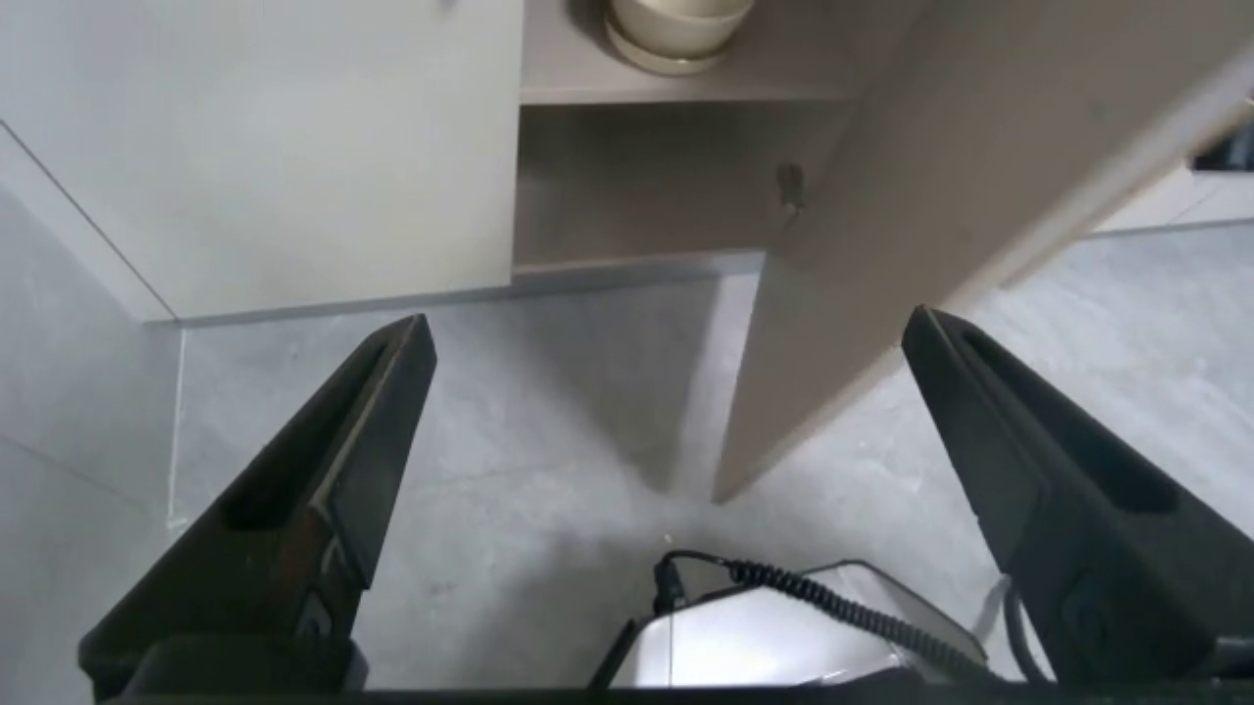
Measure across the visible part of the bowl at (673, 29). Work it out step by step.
Real size ≈ 10.8 cm
Edge pixels: (622, 29), (735, 29)
Size in pixels = 735 − 622 = 113 px
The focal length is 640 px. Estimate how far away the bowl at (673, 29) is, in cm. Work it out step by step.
Distance = focal length × real size / size in pixels = 640 × 10.8 / 113 = 61.2 cm
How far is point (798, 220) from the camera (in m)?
0.808
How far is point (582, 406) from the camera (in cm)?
91.7
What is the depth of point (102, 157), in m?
0.530
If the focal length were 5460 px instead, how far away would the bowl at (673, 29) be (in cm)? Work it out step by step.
Distance = focal length × real size / size in pixels = 5460 × 10.8 / 113 = 521.8 cm
